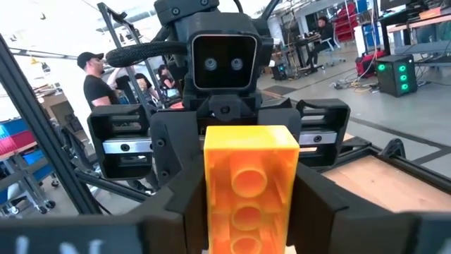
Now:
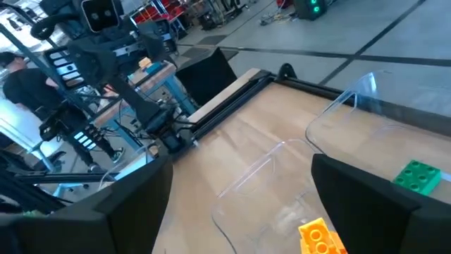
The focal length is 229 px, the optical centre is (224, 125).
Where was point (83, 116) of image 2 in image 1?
hidden
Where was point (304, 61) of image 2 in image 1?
[380, 136]
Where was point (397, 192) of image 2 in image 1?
on the gripper
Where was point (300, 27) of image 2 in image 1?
[381, 100]
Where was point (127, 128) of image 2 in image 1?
hidden
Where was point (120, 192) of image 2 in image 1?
on the gripper
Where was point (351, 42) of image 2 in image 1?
[446, 132]
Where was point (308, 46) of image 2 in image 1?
[388, 122]
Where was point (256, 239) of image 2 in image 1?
out of view
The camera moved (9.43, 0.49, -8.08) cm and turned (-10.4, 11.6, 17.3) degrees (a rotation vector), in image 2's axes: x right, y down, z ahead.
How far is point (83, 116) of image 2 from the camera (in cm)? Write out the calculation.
Match in image 1: hidden, so can't triangulate
Depth by eye ≈ 192.6 cm
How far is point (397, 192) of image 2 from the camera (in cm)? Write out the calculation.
Match in image 1: it moves with the camera, so can't triangulate
Depth by eye ≈ 6.7 cm
